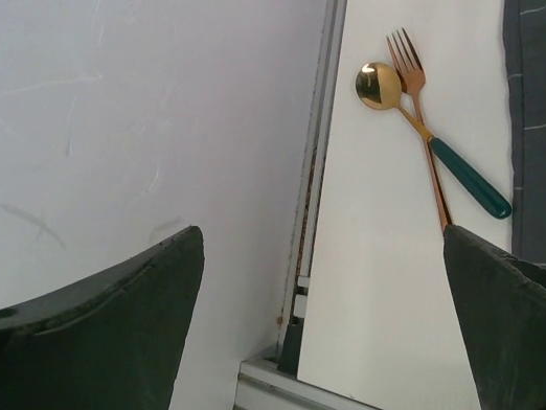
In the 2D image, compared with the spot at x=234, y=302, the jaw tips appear higher.
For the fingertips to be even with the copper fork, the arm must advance 25.0 cm.
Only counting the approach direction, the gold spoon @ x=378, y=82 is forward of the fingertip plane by 22.3 cm.
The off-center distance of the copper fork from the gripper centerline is 7.5 cm right.
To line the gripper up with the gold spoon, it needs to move 4.8 cm right.
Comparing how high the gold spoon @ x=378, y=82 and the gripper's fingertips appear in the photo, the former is higher.
